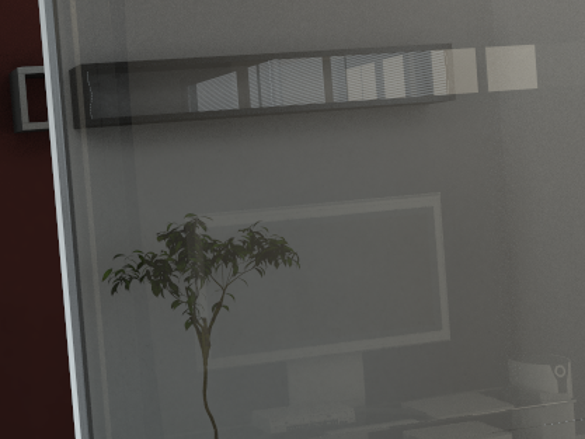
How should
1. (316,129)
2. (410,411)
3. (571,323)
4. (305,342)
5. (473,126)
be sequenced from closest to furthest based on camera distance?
(571,323)
(473,126)
(410,411)
(316,129)
(305,342)

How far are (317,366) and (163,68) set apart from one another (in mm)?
472

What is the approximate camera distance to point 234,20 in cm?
109

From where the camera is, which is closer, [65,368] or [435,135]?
[435,135]

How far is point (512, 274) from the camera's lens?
690 mm

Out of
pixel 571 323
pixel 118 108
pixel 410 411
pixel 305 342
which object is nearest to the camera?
pixel 571 323

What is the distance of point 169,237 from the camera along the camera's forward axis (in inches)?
53.7

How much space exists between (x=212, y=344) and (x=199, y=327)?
43mm

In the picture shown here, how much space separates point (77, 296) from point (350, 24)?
113 cm

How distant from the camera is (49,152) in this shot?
6.22 meters

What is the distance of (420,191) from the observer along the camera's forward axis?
0.78 meters

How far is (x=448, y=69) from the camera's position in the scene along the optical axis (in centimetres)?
74

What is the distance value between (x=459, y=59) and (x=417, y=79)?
0.05 metres

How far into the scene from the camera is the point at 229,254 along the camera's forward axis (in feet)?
3.82

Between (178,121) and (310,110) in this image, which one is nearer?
(310,110)

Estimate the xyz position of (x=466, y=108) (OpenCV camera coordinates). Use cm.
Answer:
(10, -6, 72)

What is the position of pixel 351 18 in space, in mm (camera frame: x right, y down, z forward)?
(40, -137, 858)

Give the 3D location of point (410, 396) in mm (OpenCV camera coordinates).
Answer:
(76, 115, 823)

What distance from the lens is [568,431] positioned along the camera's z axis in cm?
65

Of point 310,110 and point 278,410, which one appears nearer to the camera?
point 310,110

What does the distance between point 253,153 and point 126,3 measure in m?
0.45

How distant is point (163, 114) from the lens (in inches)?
52.8

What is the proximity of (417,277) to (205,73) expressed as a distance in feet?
1.48
